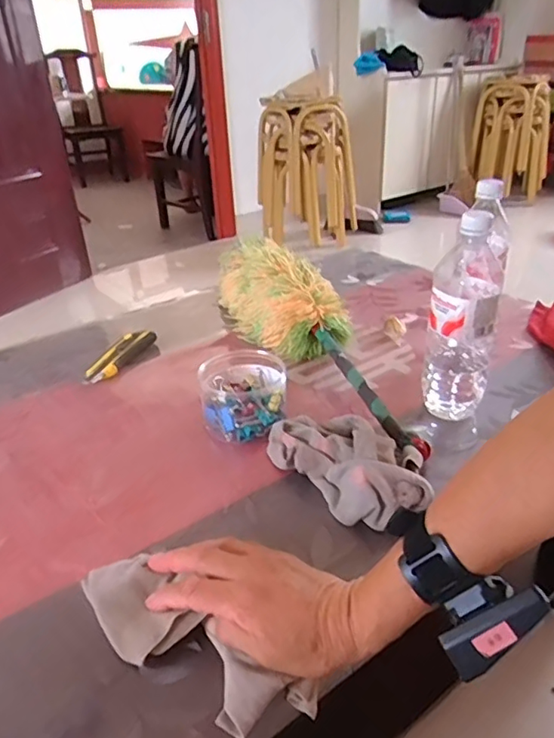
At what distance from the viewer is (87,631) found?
0.416m

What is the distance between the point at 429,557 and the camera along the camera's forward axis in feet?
1.122

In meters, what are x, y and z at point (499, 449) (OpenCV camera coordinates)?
(0.132, 0.048, 0.330)

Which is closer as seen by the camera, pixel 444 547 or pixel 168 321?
pixel 444 547

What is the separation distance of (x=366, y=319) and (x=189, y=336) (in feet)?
0.948

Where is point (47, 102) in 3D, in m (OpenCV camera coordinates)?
(-0.958, -1.112, 2.309)

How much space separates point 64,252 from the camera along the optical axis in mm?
2558

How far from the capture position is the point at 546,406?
0.325 metres

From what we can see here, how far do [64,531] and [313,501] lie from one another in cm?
23.3

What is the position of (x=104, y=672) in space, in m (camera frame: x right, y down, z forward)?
(-0.122, 0.216, 0.393)

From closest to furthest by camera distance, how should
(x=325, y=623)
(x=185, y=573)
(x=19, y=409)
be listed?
(x=325, y=623) < (x=185, y=573) < (x=19, y=409)

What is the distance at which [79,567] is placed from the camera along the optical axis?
1.551 feet

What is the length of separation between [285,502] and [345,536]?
0.067 m

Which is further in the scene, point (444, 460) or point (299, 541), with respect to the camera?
point (444, 460)

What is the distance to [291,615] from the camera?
0.373m

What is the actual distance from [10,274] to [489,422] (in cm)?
228.0

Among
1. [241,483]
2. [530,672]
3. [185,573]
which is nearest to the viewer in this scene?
[185,573]

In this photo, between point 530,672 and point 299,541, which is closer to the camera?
point 299,541

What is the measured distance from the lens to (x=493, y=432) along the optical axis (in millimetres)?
630

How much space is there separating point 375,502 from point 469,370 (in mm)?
230

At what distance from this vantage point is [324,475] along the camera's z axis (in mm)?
537

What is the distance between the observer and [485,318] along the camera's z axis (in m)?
0.571

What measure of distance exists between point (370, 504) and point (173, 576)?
0.581 feet
